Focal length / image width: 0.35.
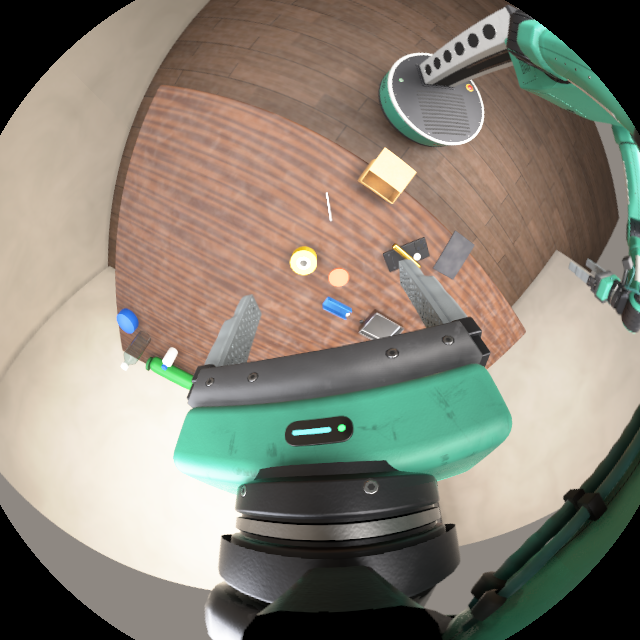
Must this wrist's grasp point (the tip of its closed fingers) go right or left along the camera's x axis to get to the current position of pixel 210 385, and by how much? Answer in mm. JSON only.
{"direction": "left", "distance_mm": 48}

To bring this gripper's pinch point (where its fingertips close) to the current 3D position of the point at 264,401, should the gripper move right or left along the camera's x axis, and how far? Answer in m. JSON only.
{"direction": "left", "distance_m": 0.023}

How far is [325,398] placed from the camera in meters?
0.064

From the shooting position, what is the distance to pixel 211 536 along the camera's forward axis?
2.121 ft

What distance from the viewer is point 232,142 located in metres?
0.450

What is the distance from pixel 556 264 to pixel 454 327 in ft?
8.641

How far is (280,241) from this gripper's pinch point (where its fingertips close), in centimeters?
54.6

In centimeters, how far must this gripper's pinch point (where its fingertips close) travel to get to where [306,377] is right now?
10.1

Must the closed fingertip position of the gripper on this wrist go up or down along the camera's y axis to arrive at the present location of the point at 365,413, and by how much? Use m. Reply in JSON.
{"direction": "down", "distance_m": 0.049}

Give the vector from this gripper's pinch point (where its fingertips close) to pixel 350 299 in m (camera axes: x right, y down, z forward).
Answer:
(0.103, -0.049, 0.616)

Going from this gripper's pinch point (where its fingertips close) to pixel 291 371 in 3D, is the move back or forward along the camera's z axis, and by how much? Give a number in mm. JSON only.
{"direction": "back", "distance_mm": 87}

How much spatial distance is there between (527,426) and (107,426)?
2.923m

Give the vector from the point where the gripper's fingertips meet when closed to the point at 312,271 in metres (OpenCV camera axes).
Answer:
(-0.028, -0.125, 0.508)

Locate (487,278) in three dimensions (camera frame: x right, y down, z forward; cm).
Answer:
(67.8, -16.8, 71.4)

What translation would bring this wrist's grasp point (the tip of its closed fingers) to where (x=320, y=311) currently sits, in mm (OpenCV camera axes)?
(-3, -7, 646)

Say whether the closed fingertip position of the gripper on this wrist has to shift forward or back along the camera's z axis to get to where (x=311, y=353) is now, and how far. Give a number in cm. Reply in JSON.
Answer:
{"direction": "back", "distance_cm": 8.2}

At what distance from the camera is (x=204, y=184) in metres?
0.519

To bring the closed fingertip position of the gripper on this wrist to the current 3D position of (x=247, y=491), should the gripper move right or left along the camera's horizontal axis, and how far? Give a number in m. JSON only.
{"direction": "left", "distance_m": 0.023}

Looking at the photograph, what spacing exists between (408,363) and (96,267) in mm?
2322

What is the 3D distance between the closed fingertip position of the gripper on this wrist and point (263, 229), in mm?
551
